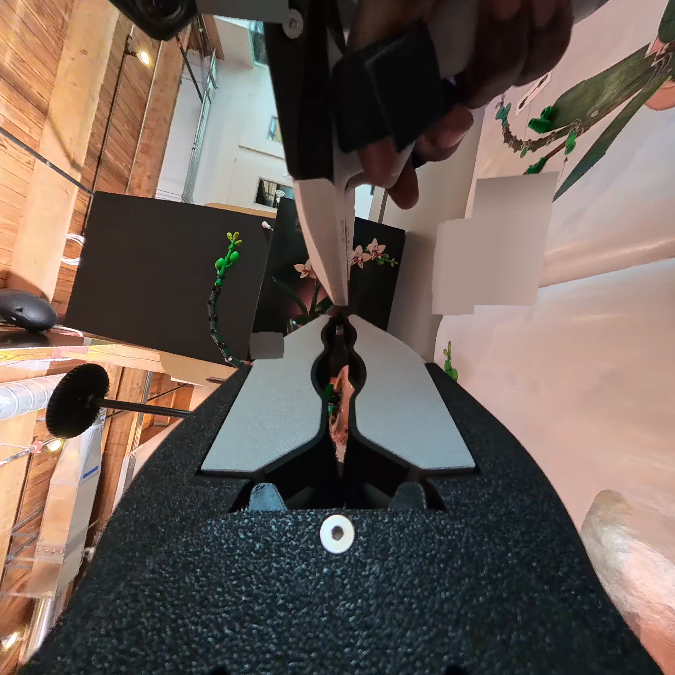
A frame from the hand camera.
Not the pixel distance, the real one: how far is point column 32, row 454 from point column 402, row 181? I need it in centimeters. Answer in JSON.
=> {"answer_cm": 454.7}
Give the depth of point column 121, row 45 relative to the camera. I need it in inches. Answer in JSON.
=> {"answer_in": 127.3}
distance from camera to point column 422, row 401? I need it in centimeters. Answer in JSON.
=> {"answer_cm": 8.1}
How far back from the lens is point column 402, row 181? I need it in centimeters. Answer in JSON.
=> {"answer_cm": 12.5}
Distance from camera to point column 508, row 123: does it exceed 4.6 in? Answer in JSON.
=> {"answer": true}
